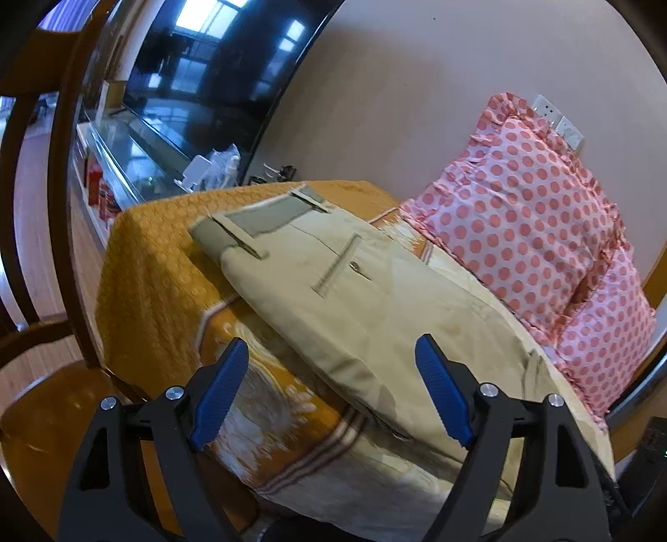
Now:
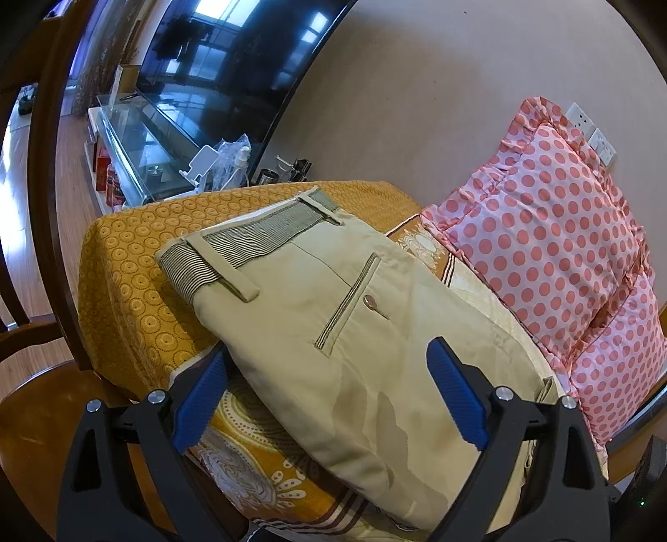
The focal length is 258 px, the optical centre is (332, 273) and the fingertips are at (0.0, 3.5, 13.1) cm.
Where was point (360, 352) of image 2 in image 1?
[349, 298]
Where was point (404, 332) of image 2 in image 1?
[385, 289]
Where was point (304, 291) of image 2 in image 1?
[302, 255]
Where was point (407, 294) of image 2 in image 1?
[387, 263]
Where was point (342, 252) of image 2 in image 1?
[329, 231]
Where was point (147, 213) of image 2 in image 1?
[171, 204]
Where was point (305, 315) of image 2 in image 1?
[304, 270]
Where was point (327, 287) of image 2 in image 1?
[319, 254]
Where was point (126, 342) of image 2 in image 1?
[150, 315]
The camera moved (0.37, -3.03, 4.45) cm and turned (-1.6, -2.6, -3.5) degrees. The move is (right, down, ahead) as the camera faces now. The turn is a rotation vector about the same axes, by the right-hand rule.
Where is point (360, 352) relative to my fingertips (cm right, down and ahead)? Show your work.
Same point in image 1: (349, 298)
Lens distortion: small
Corrected for the turn = (349, 298) rotated by (1.6, 2.6, 3.5) degrees = (359, 292)
Disparity in y = 292 − 352 = -60 px
Pixels from centre = 292 − 273 = 19 px
Depth = (focal length × move down − pixels from centre × move ahead) ÷ disparity = (258 × (-3.03) − 19 × 4.45) ÷ (-60) = (-781.74 − 84.55) ÷ (-60) = -866.29 ÷ (-60) = 14.4 cm
Right of the camera ≈ 1.6 cm
Down from the camera ≈ 4.6 cm
From the fingertips = (right, down, depth) − fingertips = (1.6, 4.6, 14.4) − (0.0, 3.5, 13.1) = (1.6, 1.1, 1.3) cm
Between the fingers? maybe
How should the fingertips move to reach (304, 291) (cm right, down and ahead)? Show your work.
Same point in image 1: (302, 255)
Lens distortion: small
Corrected for the turn = (302, 255) rotated by (1.6, 2.6, 3.5) degrees = (315, 246)
Disparity in y = 246 − 291 = -45 px
Pixels from centre = 246 − 273 = -27 px
Depth = (focal length × move down − pixels from centre × move ahead) ÷ disparity = (258 × (-3.03) − (-27) × 4.45) ÷ (-45) = (-781.74 − (-120.15)) ÷ (-45) = -661.59 ÷ (-45) = 14.7 cm
Right of the camera = (x − centre x) × depth ÷ focal length = (304 − 332) × 14.7 ÷ 258 = -1.6 cm
Down from the camera = (y − centre y) × depth ÷ focal length = (291 − 273) × 14.7 ÷ 258 = 1.0 cm
From the fingertips = (right, down, depth) − fingertips = (-1.6, 1.0, 14.7) − (0.0, 3.5, 13.1) = (-1.6, -2.5, 1.6) cm
Between the fingers? no
